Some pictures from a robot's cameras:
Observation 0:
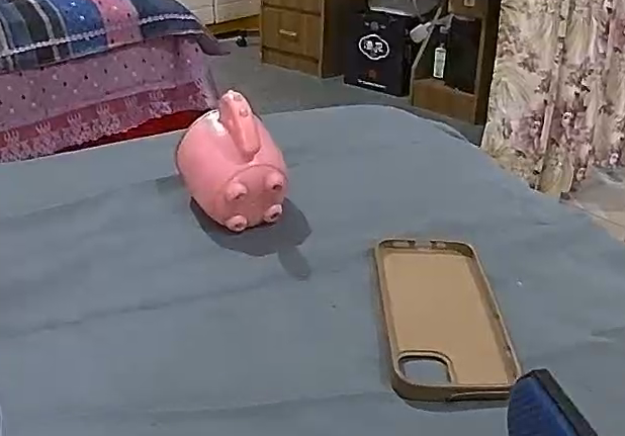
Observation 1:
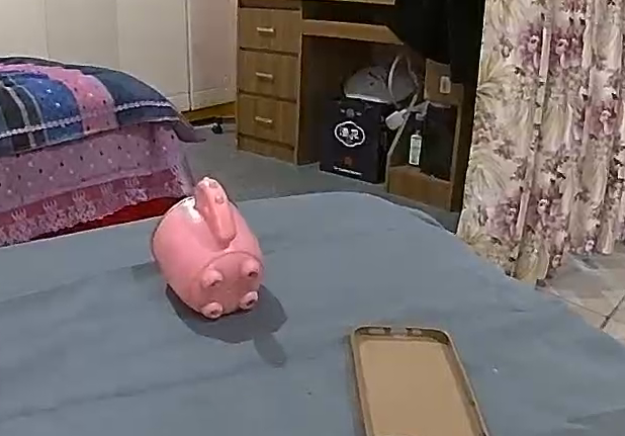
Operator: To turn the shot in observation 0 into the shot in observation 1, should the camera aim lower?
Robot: no
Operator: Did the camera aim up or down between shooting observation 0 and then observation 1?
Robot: up
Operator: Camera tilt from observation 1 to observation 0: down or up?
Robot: down
